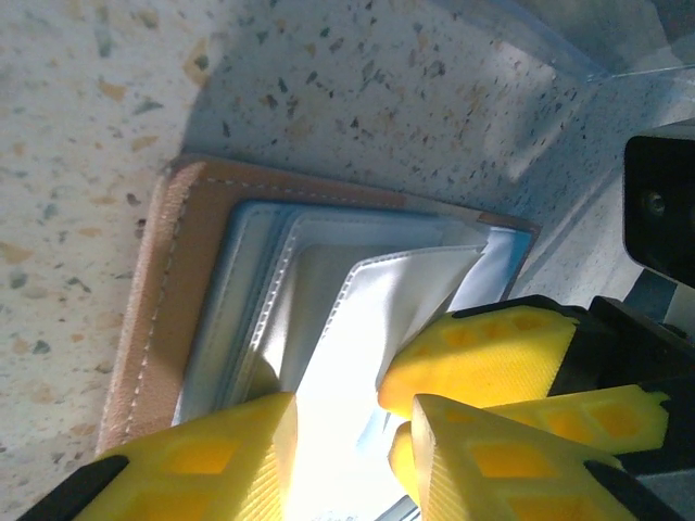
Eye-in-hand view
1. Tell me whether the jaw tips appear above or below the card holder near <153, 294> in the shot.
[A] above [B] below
B
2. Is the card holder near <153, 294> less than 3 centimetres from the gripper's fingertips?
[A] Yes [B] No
B
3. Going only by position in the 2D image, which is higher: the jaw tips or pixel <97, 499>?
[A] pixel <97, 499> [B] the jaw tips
B
